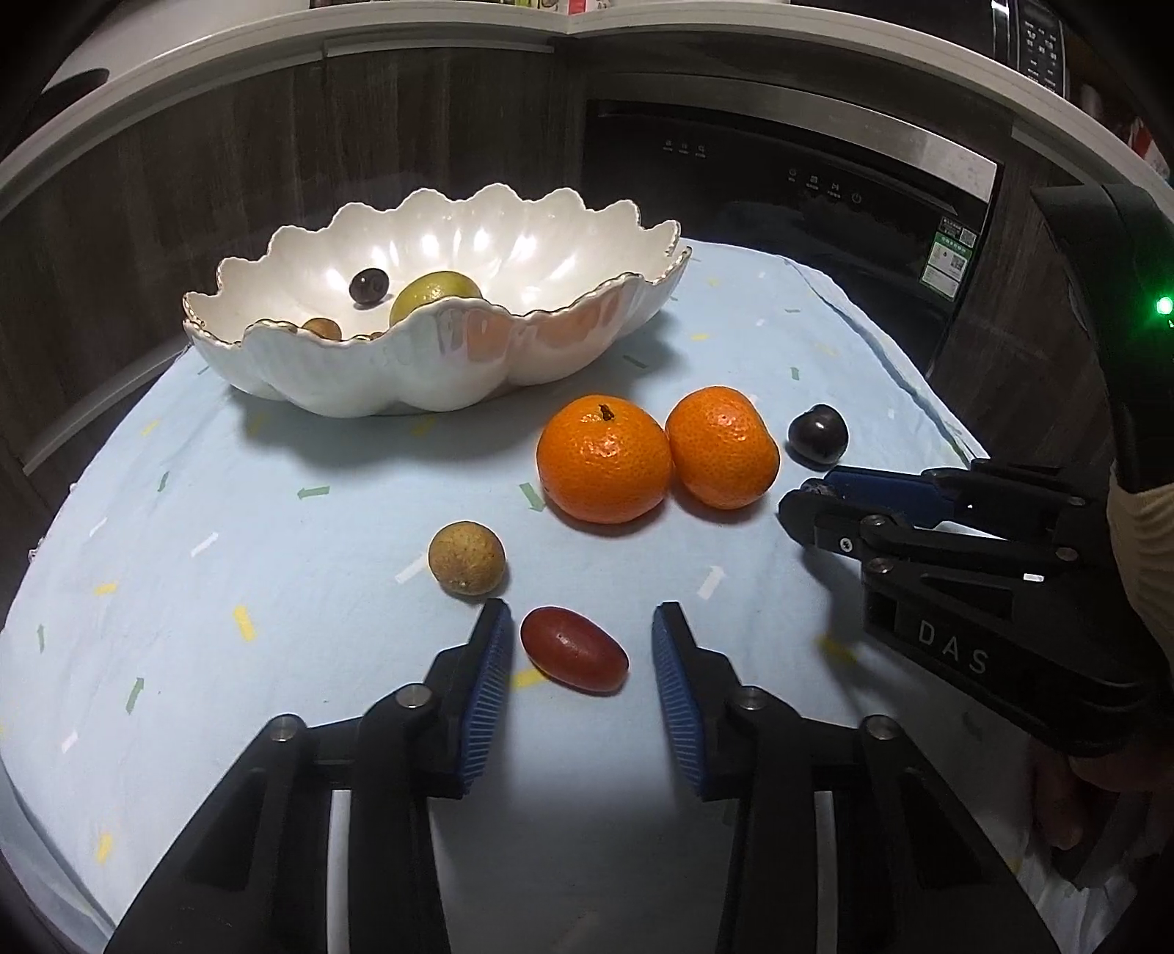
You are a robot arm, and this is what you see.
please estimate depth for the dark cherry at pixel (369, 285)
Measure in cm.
25.1 cm
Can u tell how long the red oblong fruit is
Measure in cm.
3.2 cm
